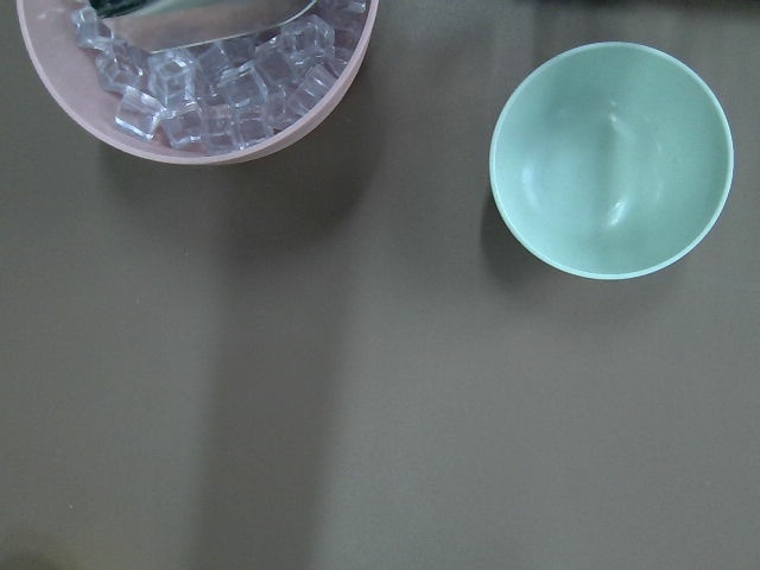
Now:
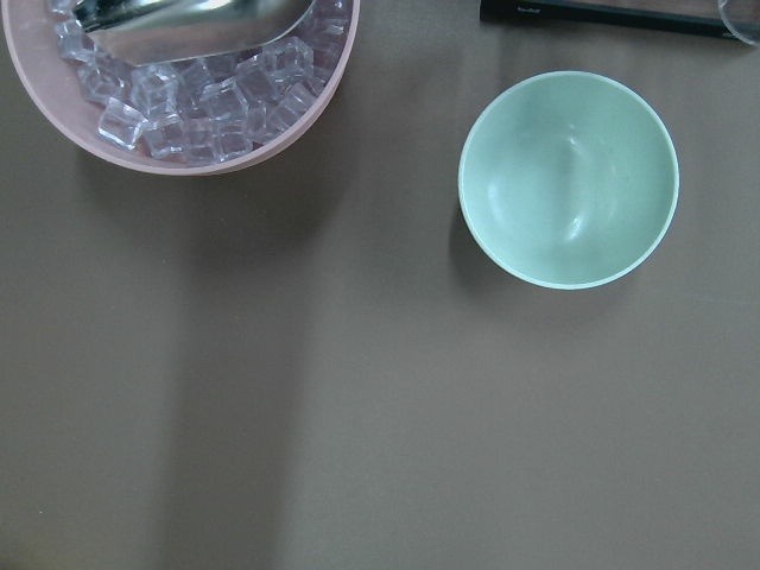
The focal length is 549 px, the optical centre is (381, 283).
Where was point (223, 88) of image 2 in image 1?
[241, 72]
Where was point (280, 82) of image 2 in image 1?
[301, 64]
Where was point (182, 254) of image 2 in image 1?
[205, 246]
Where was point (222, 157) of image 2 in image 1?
[242, 145]
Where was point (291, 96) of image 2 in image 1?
[311, 79]
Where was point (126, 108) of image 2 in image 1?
[144, 97]
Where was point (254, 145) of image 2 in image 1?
[275, 132]
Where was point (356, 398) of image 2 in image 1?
[384, 394]
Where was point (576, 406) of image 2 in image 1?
[618, 404]
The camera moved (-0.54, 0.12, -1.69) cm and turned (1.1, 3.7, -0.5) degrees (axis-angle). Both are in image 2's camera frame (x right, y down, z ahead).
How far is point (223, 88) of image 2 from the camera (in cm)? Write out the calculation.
Match in image 1: (241, 72)
Lens distortion: small
With the camera's turn undone = (241, 72) rotated by (-1.1, -3.7, 0.5) degrees = (206, 79)
Shift in x = 206 - 223 = -17 px
Pixels from centre = 206 - 381 = -175 px
Depth = (focal length * move right - pixels from centre * move ahead) / shift = (549 * (-0.54) - (-175) * (-1.69)) / (-17) = (-296.46 - 295.75) / (-17) = -592.21 / (-17) = 34.8 cm
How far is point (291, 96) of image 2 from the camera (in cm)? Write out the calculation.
Match in image 1: (311, 79)
Lens distortion: small
With the camera's turn undone = (311, 79) rotated by (-1.1, -3.7, 0.5) degrees = (277, 88)
Shift in x = 277 - 291 = -14 px
Pixels from centre = 277 - 381 = -104 px
Depth = (focal length * move right - pixels from centre * move ahead) / shift = (549 * (-0.54) - (-104) * (-1.69)) / (-14) = (-296.46 - 175.76) / (-14) = -472.22 / (-14) = 33.7 cm
